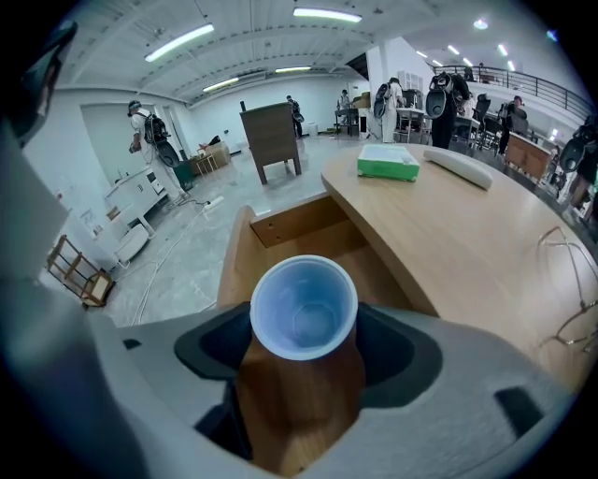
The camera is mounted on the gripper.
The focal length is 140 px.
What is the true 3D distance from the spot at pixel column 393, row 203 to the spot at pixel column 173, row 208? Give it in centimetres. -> 259
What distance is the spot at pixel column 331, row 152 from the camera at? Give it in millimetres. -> 2228
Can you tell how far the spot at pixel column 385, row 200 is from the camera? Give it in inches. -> 4
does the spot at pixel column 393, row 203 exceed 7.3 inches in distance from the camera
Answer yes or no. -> No
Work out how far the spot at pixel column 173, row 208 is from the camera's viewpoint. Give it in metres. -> 1.69
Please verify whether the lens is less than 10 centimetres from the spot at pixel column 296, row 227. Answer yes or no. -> No
